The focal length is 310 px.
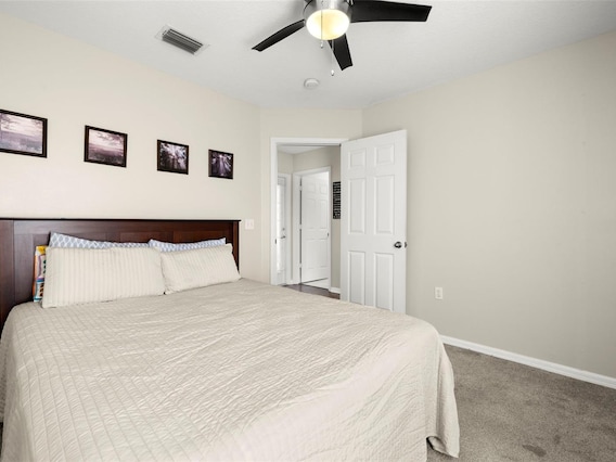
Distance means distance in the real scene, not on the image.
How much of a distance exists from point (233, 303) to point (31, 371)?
98 cm

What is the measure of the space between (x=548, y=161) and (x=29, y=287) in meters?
3.80

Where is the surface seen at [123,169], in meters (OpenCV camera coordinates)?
(-1.48, -0.49, 2.57)

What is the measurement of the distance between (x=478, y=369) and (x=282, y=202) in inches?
156

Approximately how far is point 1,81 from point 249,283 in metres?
2.08

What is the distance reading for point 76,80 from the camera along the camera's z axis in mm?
2337

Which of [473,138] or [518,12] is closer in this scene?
[518,12]

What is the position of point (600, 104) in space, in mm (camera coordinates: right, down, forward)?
(2097, -905, 2130)

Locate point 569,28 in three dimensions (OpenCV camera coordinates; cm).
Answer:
(181, -140, 206)

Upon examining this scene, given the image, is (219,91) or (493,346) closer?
(493,346)

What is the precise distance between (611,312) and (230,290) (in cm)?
273

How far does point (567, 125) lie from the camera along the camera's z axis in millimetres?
2264

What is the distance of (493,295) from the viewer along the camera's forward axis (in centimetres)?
265

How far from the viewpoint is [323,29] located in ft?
5.66

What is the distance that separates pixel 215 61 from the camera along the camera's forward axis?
2617mm

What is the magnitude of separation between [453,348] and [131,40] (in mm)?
3665

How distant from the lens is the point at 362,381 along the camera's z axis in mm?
1054

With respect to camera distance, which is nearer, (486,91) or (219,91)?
(486,91)

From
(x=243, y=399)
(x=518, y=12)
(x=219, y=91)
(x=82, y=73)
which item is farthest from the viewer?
(x=219, y=91)

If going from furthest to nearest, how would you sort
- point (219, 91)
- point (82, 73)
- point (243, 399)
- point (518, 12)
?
point (219, 91) → point (82, 73) → point (518, 12) → point (243, 399)

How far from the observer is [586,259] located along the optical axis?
7.20ft

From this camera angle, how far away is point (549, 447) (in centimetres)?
152

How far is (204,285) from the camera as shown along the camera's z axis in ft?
7.99
